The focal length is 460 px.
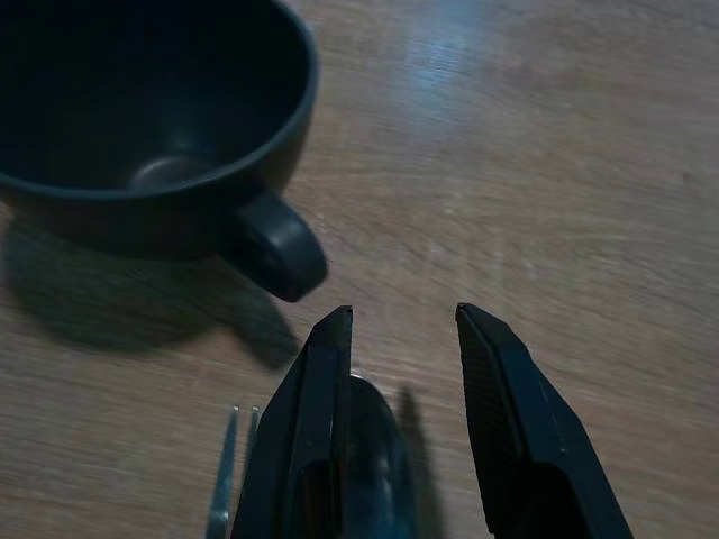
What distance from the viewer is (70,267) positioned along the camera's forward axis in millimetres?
175

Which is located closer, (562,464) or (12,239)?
(562,464)

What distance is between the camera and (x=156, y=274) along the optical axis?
0.543ft

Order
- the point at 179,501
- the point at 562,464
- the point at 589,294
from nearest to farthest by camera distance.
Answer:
the point at 562,464
the point at 179,501
the point at 589,294

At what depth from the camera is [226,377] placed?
15.5 cm

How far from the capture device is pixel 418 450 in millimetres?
151

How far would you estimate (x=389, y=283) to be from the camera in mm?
182

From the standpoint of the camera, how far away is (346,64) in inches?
9.55

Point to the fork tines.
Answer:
(230, 472)

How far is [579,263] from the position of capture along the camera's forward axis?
0.197 meters

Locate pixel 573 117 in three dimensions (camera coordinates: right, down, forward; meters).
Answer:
(0.116, -0.080, 0.244)

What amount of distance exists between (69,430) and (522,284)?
0.172 m

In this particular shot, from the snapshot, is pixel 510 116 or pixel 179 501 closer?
pixel 179 501

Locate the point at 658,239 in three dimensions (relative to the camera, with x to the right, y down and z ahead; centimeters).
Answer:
(13.9, -1.2, 20.9)

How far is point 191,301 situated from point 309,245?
0.070 meters

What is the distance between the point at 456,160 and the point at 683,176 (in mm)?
121

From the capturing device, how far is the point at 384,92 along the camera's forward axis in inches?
9.27

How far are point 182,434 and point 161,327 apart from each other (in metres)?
0.044
